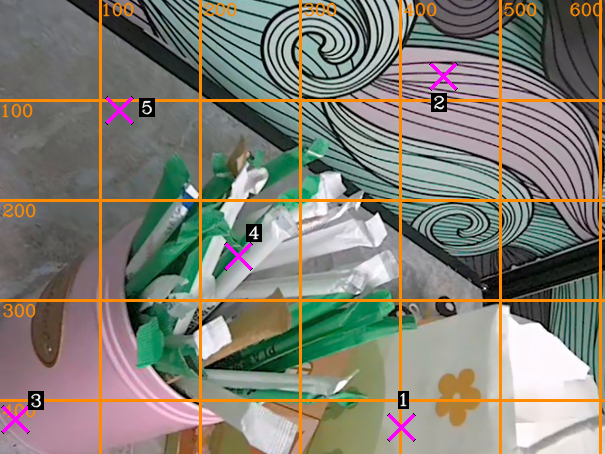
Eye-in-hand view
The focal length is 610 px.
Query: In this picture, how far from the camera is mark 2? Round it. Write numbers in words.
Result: sixty-two centimetres
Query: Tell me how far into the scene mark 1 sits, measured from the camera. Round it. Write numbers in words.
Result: twenty-nine centimetres
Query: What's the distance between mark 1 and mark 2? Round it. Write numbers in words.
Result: forty-one centimetres
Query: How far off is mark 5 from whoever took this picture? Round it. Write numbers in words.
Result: fifty centimetres
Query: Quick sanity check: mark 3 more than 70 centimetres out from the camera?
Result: no
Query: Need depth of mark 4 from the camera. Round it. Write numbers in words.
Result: thirty-one centimetres
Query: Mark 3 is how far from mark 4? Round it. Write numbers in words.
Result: seventeen centimetres
